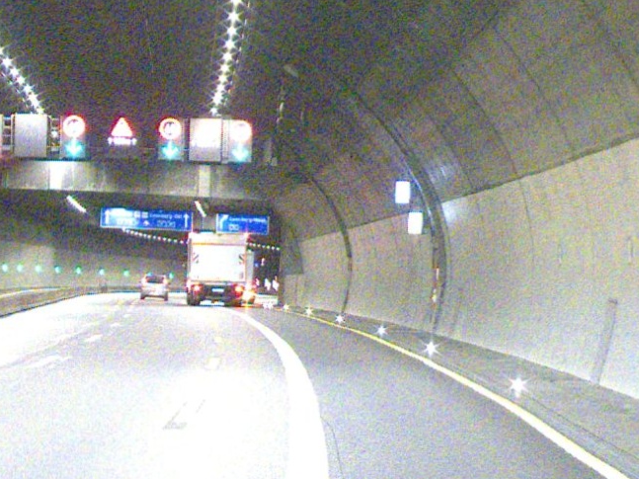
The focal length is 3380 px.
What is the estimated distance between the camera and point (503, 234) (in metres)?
68.7

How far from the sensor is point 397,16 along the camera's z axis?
63.1m

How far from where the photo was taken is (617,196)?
4607 cm

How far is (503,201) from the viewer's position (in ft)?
224

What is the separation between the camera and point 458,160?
7522 centimetres

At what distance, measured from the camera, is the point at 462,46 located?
5668cm

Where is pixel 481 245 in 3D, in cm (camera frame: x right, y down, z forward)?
(365, 14, 7639)

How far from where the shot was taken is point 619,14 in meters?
37.0

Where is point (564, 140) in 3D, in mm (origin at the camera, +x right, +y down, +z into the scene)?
(3735, -1492, 51479)

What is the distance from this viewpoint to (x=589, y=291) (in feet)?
168

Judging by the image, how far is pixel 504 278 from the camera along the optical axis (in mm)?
69028
